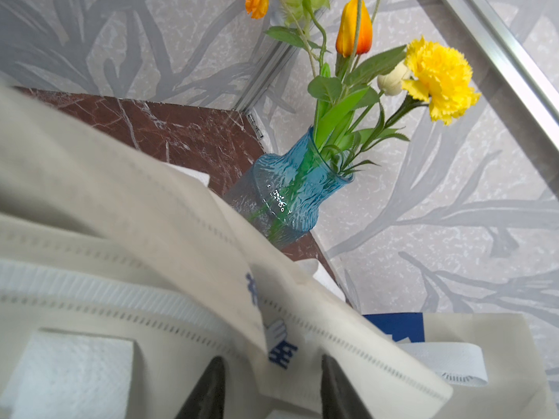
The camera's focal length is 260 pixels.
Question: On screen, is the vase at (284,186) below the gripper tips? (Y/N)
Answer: N

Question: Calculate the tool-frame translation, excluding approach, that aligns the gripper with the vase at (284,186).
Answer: right: 13 millimeters, then down: 30 millimeters

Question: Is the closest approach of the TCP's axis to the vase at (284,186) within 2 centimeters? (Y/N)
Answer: N

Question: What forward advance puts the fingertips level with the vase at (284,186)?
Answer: 261 millimeters

